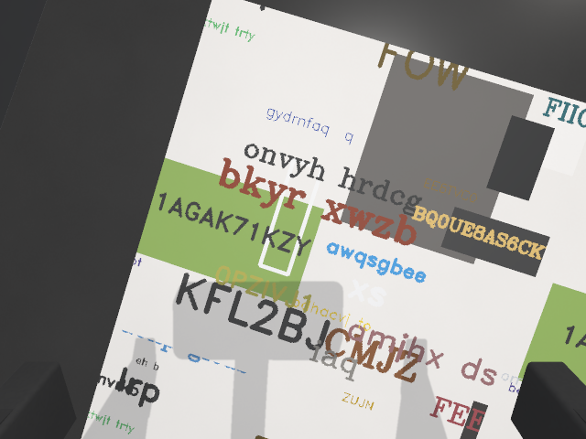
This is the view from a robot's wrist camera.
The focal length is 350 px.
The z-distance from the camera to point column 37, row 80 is 16.1 cm.
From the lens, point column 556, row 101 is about 14.9 cm away.
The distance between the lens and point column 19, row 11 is 112.1 cm.
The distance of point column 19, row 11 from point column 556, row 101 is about 150.9 cm.
